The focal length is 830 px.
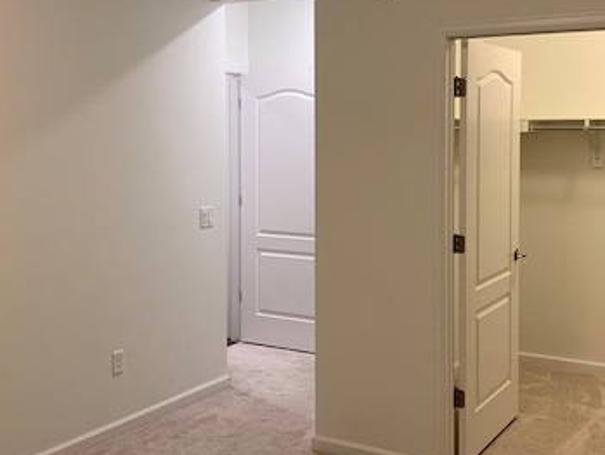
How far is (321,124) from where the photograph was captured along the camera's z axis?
3828mm

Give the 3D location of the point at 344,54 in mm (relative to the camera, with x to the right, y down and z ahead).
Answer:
(189, -786, 3733)

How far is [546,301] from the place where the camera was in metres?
5.32

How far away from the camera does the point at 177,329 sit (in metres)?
4.61

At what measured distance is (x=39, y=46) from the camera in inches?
145

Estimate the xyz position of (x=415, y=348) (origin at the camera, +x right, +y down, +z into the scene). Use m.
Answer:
(0.50, 0.53, 3.72)

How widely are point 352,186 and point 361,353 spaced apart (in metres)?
0.77

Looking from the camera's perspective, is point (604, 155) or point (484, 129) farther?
point (604, 155)

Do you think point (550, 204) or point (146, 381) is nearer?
point (146, 381)

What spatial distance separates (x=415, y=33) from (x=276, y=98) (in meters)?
2.30

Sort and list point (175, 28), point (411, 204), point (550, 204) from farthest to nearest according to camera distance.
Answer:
point (550, 204) → point (175, 28) → point (411, 204)

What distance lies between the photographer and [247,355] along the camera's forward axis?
5.76 meters

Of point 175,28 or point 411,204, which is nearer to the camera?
point 411,204

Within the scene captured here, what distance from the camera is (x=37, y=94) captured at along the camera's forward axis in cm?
371

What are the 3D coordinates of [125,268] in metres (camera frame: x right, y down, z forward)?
(-0.90, 0.21, 4.24)

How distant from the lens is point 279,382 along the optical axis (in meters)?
5.10

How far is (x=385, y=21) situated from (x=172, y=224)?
5.50 feet

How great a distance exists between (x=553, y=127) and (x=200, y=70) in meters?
2.15

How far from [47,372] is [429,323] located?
1.77 meters

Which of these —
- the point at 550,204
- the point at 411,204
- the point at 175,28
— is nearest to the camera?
the point at 411,204

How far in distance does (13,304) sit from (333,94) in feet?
5.61

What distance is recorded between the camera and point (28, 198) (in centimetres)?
370

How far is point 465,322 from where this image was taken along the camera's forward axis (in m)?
3.74
